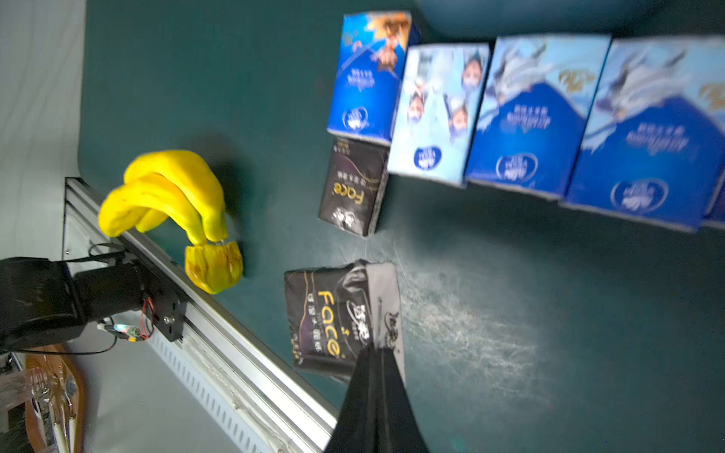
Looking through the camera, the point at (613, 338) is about 15.0 cm away.
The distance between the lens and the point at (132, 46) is 36.8 cm.
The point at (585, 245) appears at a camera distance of 15.4 cm.
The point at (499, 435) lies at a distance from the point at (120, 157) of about 57.6 cm.
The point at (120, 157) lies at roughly 39.6 cm from the camera.
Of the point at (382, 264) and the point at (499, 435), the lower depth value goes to the point at (382, 264).
